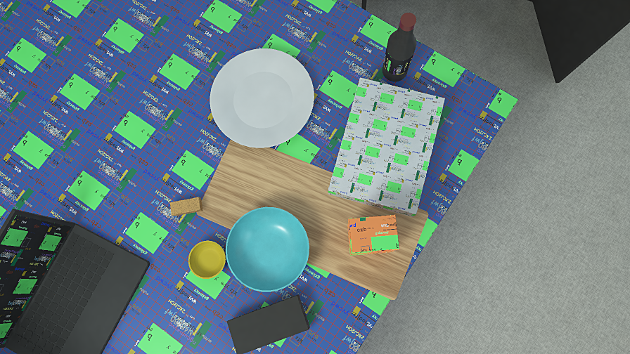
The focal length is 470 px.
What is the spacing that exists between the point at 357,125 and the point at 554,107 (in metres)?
1.074

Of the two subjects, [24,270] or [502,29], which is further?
[502,29]

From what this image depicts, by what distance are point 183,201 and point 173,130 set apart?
179 millimetres

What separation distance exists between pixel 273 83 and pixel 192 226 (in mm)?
386

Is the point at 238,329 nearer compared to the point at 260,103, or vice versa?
the point at 238,329

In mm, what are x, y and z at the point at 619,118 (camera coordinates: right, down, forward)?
(1120, -216, 1732)

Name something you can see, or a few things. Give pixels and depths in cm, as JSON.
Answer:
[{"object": "bowl", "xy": [207, 259], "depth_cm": 105.8}, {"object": "bottle", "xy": [400, 49], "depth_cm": 97.0}, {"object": "box", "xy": [373, 234], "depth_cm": 88.8}]

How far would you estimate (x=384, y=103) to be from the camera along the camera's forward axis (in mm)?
1052

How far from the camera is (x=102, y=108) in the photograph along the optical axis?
3.762 ft

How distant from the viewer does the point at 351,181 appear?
102.1cm

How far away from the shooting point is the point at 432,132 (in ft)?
3.388

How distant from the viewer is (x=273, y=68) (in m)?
1.135

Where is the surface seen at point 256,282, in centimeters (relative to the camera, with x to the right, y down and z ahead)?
(-12.7, 22.9, 101.9)

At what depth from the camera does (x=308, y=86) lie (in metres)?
1.110

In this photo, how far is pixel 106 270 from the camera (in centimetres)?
105.7

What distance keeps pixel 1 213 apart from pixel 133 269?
358 mm

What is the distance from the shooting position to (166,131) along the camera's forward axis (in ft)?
3.695
